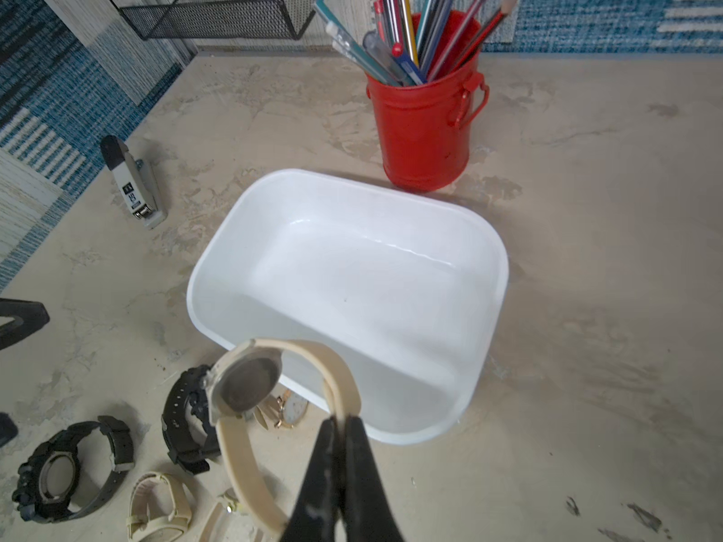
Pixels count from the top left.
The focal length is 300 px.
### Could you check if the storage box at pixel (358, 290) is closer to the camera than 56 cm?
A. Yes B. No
A

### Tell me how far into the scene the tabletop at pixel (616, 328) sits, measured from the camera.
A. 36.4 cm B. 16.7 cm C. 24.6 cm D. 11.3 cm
C

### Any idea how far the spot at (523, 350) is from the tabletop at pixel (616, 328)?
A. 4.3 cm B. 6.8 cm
B

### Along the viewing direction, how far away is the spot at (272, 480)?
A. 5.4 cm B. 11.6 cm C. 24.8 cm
C

